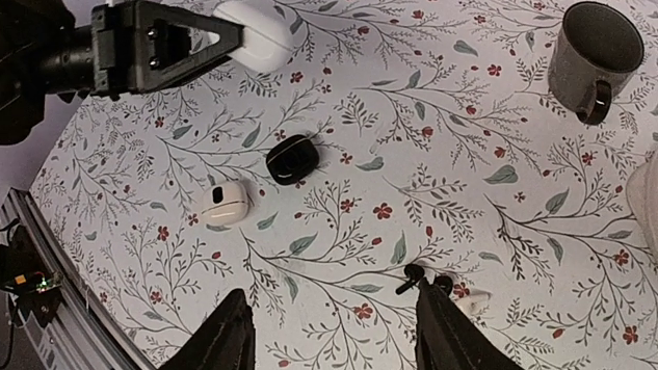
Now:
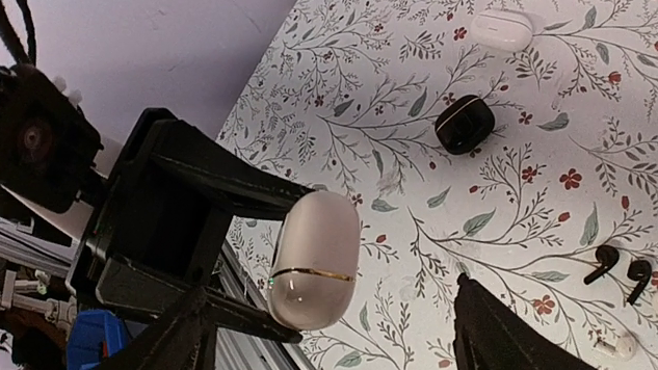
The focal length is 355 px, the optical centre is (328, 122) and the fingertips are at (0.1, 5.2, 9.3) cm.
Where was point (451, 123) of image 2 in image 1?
[281, 157]
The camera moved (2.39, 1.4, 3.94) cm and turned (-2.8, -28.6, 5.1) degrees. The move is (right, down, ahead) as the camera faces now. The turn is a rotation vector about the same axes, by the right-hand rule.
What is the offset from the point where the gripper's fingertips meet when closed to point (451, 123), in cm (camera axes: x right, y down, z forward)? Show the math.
In image 1: (281, 157)
Lens distortion: too large to triangulate
Depth by eye ~ 29.6 cm
Right of the camera ~ 10.7 cm
Down from the camera ~ 0.1 cm
Offset = (right, down, depth) - fingertips = (10.7, 0.1, 29.6) - (0.1, 5.2, 9.3) = (10.6, -5.1, 20.3) cm
Would closing now pinch that exact spot? no
